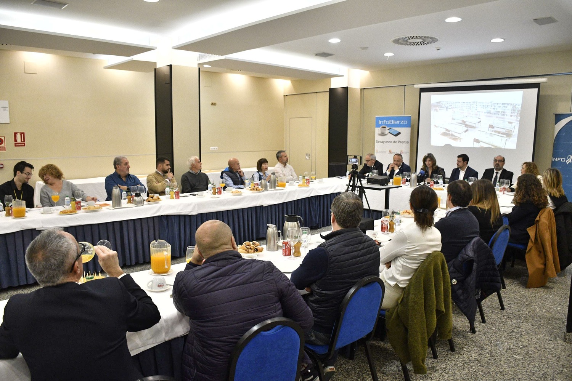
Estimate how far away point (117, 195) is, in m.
4.402
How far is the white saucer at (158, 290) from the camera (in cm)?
221.7
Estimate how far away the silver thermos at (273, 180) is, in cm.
582.8
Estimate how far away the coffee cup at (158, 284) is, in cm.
221.5
